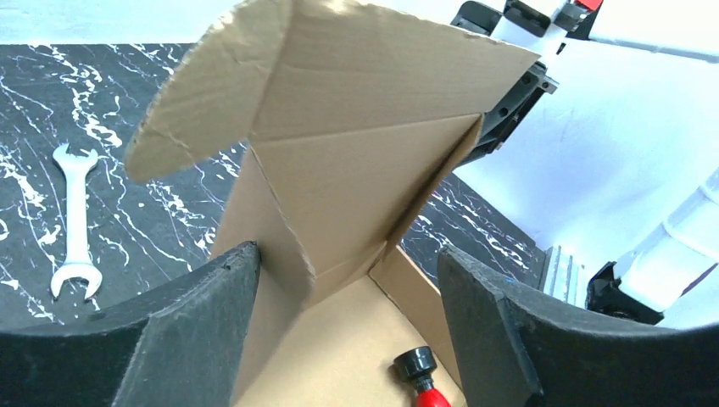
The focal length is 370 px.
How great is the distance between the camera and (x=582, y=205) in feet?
2.320

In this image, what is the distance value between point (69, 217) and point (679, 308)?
927mm

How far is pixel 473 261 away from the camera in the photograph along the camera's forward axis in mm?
119

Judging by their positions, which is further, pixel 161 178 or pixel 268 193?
pixel 161 178

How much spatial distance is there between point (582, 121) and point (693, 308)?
1.275 ft

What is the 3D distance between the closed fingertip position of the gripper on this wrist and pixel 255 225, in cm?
3.9

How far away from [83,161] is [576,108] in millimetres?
747

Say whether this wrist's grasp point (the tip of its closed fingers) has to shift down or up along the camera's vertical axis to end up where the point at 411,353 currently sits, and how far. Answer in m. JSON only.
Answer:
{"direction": "down", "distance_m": 0.127}

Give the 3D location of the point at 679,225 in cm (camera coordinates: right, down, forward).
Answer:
(36.2, 2.1, 40.1)

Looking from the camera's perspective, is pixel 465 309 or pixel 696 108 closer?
pixel 465 309

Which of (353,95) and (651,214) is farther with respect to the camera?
(651,214)

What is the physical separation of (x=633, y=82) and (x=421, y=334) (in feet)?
1.812

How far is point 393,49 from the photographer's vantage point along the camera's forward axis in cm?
13.4

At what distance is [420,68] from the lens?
160 millimetres

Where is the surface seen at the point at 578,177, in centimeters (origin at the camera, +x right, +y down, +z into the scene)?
(43.0, -5.6, 69.1)

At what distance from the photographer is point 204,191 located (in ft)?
1.410

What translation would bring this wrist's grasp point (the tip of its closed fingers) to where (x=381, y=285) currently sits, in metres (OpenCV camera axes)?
(0.038, 0.078, 0.300)

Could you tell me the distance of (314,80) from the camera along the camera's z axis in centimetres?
11.8

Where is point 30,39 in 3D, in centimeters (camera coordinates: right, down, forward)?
(-40.7, -21.2, 45.8)

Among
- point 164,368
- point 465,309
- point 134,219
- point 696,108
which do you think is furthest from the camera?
point 696,108

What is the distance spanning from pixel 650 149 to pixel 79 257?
82.0cm

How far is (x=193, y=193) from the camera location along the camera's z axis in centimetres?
42.0

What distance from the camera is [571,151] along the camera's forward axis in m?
0.681

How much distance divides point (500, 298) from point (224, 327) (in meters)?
0.079

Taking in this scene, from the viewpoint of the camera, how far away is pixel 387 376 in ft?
1.223

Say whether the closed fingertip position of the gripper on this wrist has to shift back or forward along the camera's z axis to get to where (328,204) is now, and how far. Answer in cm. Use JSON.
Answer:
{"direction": "forward", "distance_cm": 5.7}

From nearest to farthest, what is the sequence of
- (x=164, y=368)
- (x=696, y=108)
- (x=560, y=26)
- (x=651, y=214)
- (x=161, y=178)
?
(x=164, y=368)
(x=560, y=26)
(x=161, y=178)
(x=696, y=108)
(x=651, y=214)
